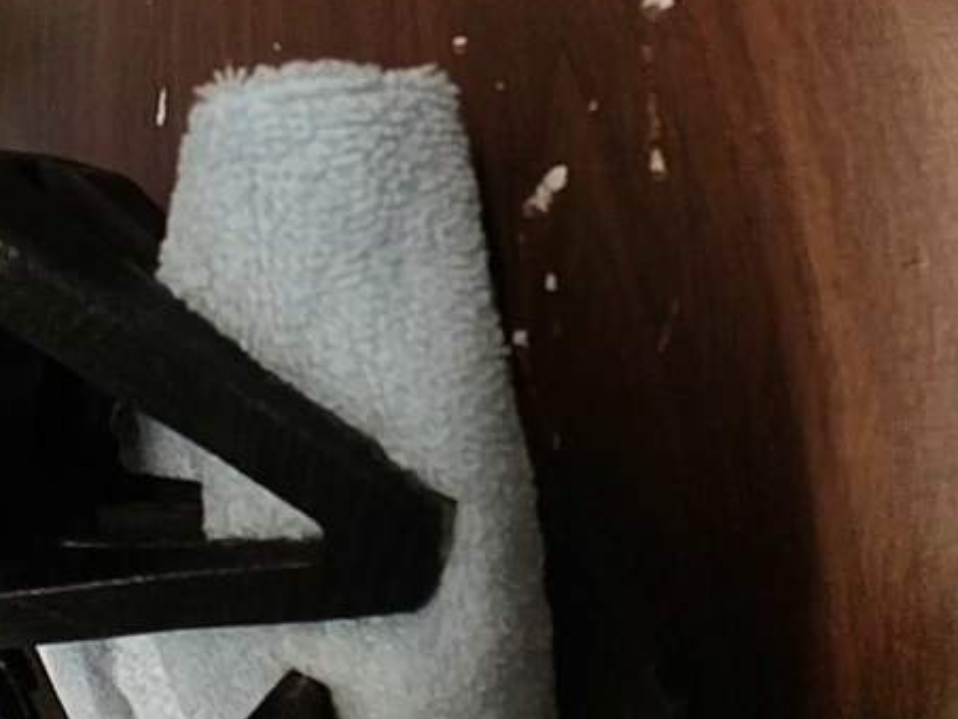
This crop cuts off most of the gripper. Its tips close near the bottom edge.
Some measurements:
left or right from the jaws to the light blue towel at [327, 240] ... left
the light blue towel at [327, 240] forward offset from the fingertips along the gripper's pointing direction ... 1.7 centimeters
the light blue towel at [327, 240] up/down from approach axis (gripper frame) ... up 6.3 centimeters
